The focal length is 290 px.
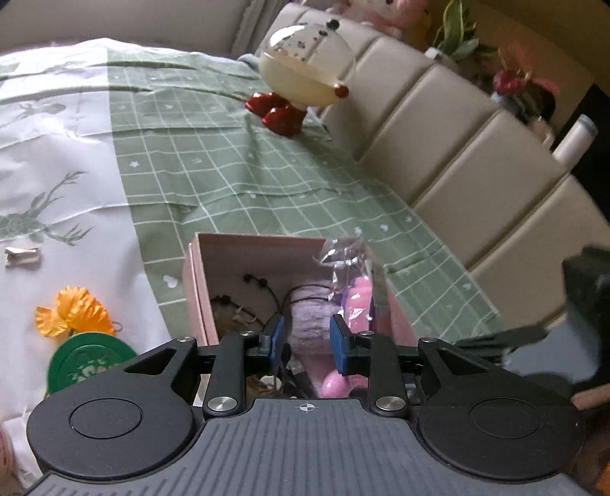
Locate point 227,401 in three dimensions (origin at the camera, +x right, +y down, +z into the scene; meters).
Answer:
(-0.020, 0.036, 0.061)

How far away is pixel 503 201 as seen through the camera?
0.44 m

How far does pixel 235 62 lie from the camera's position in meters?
0.89

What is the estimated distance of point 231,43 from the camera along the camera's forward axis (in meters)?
1.47

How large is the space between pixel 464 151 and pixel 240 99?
53.7cm

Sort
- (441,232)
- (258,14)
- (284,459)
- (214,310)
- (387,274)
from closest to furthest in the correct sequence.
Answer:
(284,459)
(214,310)
(387,274)
(441,232)
(258,14)

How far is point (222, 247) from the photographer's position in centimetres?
24.1

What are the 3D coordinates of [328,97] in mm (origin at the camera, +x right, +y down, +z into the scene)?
(45, -331, 547)

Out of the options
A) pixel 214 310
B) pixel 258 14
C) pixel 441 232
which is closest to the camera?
pixel 214 310

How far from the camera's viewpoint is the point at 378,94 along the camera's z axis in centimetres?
60.6

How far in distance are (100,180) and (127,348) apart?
0.817 ft

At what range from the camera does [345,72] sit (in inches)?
21.08

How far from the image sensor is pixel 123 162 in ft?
1.03

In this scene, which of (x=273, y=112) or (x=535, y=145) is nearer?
(x=535, y=145)

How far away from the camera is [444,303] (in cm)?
45.0

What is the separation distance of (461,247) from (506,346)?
0.40m

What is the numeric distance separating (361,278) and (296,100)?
0.50 m

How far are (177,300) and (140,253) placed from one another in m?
0.06

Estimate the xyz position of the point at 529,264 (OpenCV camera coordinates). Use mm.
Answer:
(410, 23, 412)

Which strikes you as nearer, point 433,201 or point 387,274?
point 387,274

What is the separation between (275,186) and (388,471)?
16.89 inches

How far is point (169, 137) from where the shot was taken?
1.289 ft

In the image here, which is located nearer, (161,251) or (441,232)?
(161,251)
